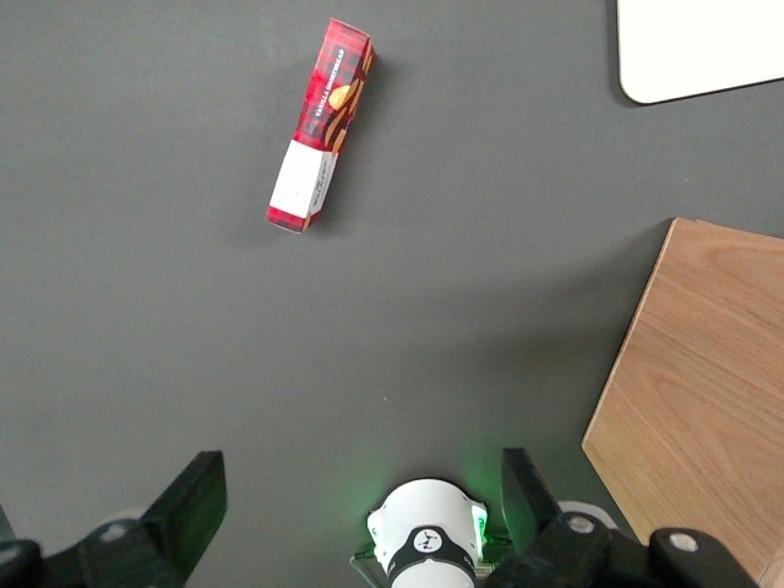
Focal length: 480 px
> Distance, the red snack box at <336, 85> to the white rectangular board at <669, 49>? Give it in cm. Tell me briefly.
Roughly 39.1 cm in a straight line.
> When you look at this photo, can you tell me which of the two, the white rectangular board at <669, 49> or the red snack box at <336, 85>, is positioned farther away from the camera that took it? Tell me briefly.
The white rectangular board, I'd say.
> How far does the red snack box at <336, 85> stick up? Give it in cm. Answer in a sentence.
It's 10.2 cm tall.
